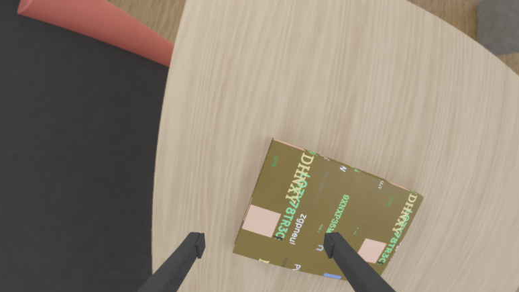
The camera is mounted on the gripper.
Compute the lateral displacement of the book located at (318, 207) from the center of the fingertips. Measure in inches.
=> Best guess: 2.2 inches to the right.
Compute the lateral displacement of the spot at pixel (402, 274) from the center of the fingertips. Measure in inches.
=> Best guess: 8.1 inches to the right.
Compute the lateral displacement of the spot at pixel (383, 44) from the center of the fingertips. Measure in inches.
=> Best guess: 5.2 inches to the right.
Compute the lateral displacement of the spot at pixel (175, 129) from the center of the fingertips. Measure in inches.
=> Best guess: 3.6 inches to the left.
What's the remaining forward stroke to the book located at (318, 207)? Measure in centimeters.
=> 9.2 centimeters.
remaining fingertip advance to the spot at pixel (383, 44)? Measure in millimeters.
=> Still 105 millimeters.
